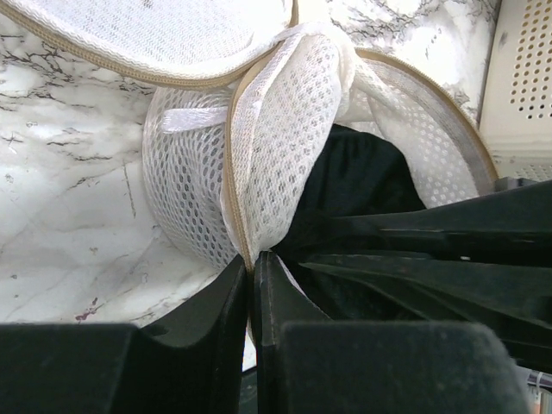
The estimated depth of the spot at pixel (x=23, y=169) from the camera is 0.171 m.
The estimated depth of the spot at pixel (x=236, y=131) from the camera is 0.131 m.
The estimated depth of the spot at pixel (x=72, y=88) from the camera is 0.181 m.
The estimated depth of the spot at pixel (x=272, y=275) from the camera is 0.112 m.
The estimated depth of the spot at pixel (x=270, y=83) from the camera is 0.134 m.
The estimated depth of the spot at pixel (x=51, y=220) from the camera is 0.180 m.
